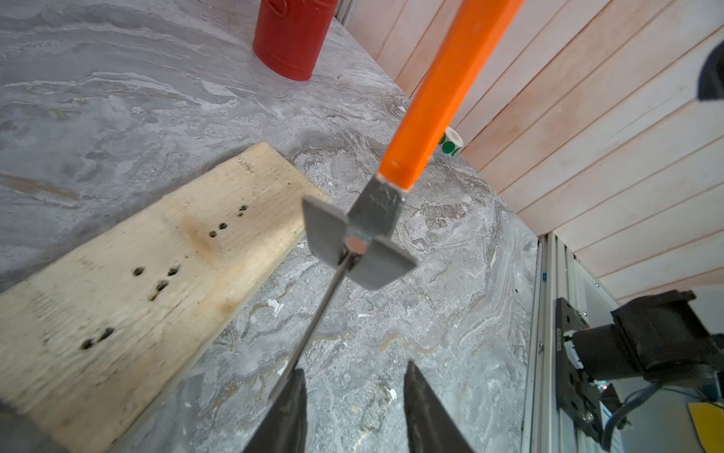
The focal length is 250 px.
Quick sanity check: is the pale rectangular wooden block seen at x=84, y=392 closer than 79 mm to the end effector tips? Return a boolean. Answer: false
